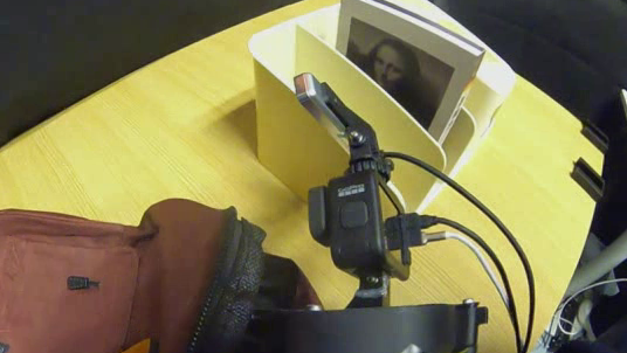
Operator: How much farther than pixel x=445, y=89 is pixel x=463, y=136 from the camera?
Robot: 0.064m
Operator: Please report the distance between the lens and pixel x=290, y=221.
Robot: 0.463m
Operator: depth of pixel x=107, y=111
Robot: 0.544m
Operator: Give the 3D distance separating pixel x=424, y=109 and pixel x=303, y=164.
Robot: 0.157m
